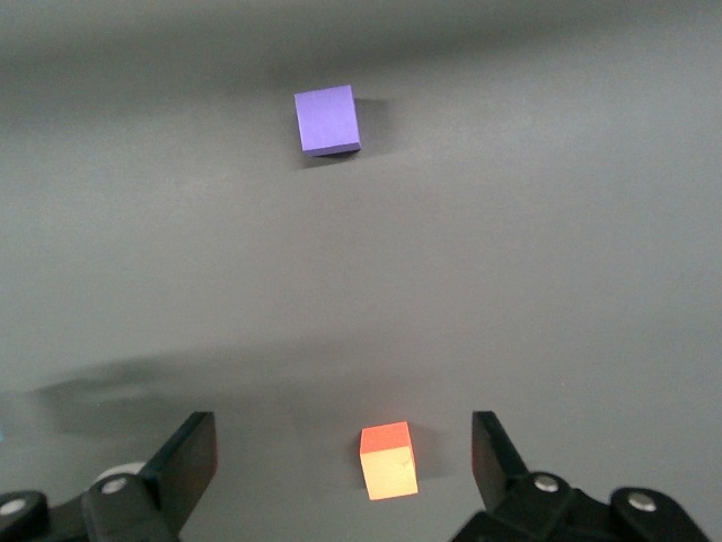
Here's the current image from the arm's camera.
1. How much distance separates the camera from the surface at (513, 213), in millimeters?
approximately 525 millimeters
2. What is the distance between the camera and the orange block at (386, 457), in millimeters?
approximately 517 millimeters
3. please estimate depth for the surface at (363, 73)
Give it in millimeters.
approximately 508 millimeters
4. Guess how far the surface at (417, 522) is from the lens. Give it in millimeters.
approximately 595 millimeters
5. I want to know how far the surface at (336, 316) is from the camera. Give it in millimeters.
approximately 554 millimeters
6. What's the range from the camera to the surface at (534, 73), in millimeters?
approximately 499 millimeters
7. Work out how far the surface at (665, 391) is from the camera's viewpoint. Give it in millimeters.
approximately 550 millimeters
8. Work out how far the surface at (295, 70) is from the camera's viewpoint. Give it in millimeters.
approximately 510 millimeters
